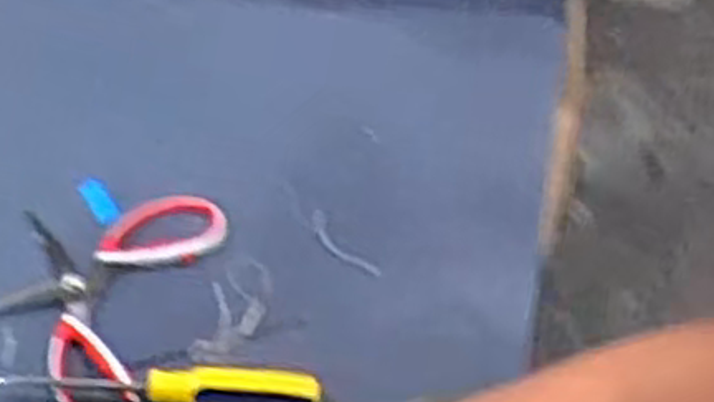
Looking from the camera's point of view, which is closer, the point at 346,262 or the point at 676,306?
the point at 346,262

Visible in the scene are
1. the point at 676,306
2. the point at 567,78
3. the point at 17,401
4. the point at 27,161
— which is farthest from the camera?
the point at 676,306

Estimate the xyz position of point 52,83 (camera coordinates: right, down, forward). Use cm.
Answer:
(-23.4, -9.1, 87.8)

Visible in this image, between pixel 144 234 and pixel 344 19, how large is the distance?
9.69 inches

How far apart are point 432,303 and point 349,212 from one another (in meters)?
0.09

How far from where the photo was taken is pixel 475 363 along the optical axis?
2.794ft

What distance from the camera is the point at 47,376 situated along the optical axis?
0.78 meters

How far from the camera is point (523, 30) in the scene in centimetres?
96.8

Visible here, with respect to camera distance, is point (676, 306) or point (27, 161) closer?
point (27, 161)

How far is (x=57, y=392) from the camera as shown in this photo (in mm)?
749

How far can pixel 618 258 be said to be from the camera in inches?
69.30

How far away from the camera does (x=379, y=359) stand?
840 millimetres

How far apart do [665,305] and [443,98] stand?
907 millimetres

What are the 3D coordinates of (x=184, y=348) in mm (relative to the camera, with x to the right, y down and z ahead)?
(-120, 102, 796)

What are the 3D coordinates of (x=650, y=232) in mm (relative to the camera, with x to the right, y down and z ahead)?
(430, 48, 1771)

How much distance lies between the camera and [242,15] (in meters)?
0.93

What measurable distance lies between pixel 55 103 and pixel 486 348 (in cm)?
37.0

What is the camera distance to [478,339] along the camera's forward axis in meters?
0.86

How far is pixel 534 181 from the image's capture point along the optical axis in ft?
2.98

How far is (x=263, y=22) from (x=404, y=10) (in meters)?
0.12

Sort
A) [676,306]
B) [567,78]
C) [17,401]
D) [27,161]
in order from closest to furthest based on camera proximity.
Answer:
[17,401] < [27,161] < [567,78] < [676,306]

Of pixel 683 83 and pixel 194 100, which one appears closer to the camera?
pixel 194 100

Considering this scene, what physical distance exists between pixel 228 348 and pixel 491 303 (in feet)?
0.66
